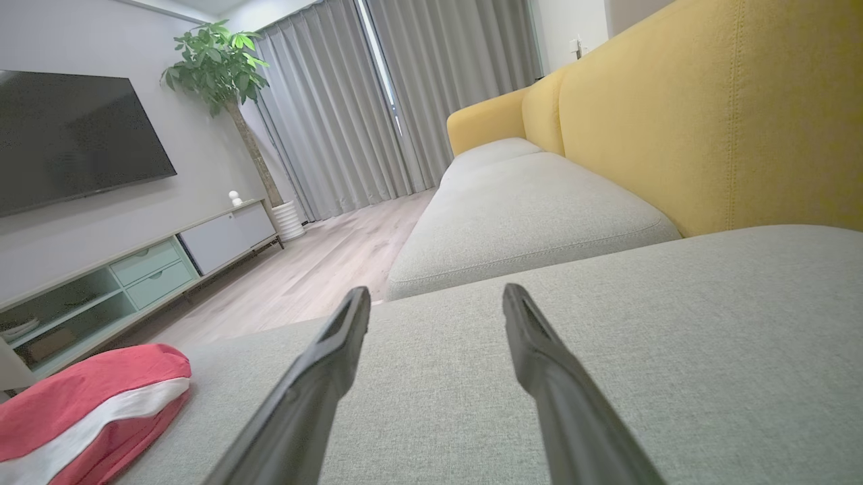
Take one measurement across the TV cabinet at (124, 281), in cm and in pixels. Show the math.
Actual span ≈ 37.6 cm
Endpoints: (112, 257), (143, 319)
Apparent span = √((143 - 112)² + (319 - 257)²) = 69 px
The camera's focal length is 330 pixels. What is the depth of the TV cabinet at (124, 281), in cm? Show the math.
Depth = focal length · actual span / apparent span = 330 · 37.6 / 69 = 179.8 cm
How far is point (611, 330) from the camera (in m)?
0.283
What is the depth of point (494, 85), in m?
3.249
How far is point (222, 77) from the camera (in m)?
2.767
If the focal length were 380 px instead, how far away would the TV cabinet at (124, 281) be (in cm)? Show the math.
Depth = focal length · actual span / apparent span = 380 · 37.6 / 69 = 207.1 cm
